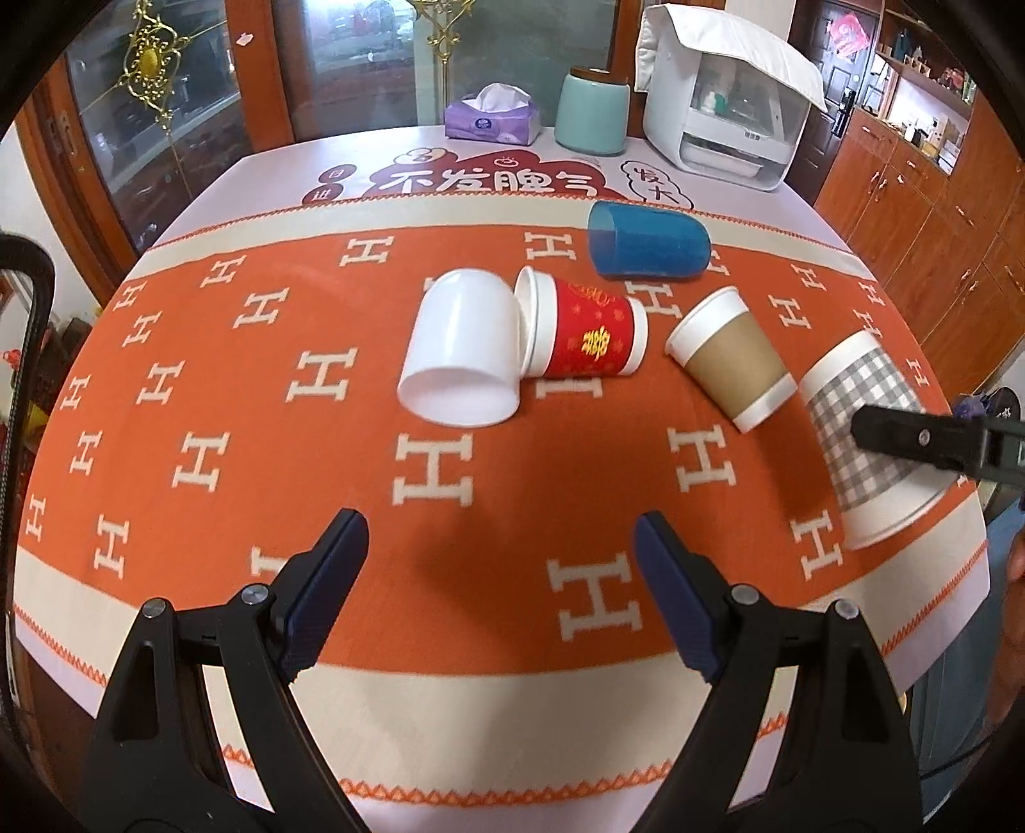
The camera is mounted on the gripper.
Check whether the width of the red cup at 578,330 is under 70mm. yes
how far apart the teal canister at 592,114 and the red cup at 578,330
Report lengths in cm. Approximately 44.9cm.
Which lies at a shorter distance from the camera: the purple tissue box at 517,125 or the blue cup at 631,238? The blue cup, by the look of it.
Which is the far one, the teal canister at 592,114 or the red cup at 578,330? It would be the teal canister.
